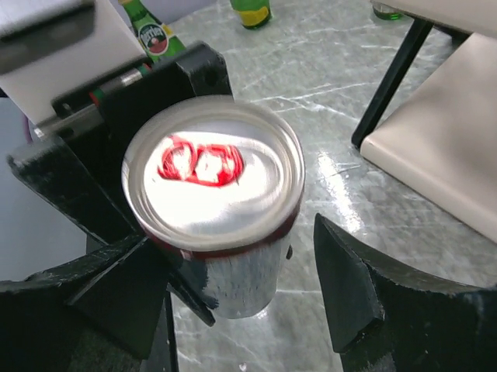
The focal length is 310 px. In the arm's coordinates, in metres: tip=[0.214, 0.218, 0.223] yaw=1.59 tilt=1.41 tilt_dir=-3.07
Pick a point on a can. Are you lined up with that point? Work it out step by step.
Can: pixel (214, 168)
Spot straight below the gripper: (243, 222)
Error right in the image: about 0.014 m (as if seen from straight overhead; perspective puts the point's pixel left of the landing spot)
Error up in the image: about -0.010 m (as if seen from straight overhead; perspective puts the point's pixel above the landing spot)
Image right, in the arm's axes = (cos(yaw), sin(yaw)) = (cos(1.59), sin(1.59)) = (-0.019, 1.000)
Image up, in the arm's axes = (-sin(yaw), cos(yaw)) = (-1.000, -0.019)
Move = error right * image right + error up * image up = 0.014 * (-0.019, 1.000) + (-0.010) * (-1.000, -0.019) = (0.010, 0.014) m
Goal = tip + move = (0.214, 0.218) + (0.010, 0.014) = (0.224, 0.232) m
Distance to move = sqrt(0.010^2 + 0.014^2) = 0.017 m
Lined up (within 0.02 m)? 0.017 < 0.02, so yes
